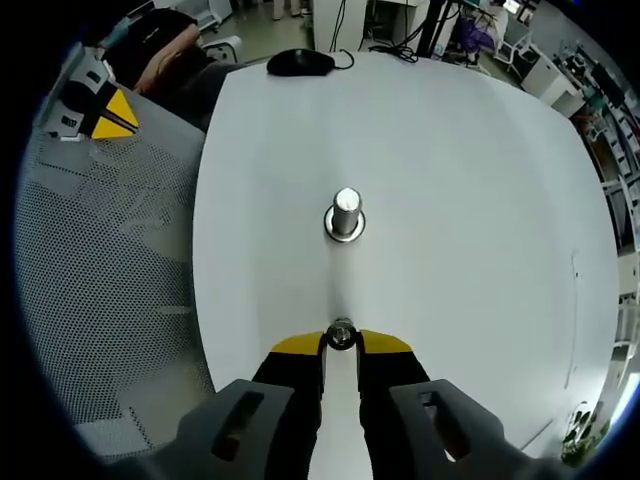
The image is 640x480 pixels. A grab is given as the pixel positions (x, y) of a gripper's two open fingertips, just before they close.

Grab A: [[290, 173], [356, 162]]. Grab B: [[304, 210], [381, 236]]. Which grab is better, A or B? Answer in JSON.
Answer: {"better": "B", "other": "misses"}

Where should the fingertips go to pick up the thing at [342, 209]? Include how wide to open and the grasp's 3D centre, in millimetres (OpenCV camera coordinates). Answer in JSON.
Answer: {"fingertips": [[319, 211], [371, 220]], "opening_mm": 41, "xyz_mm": [10, -19, 163]}

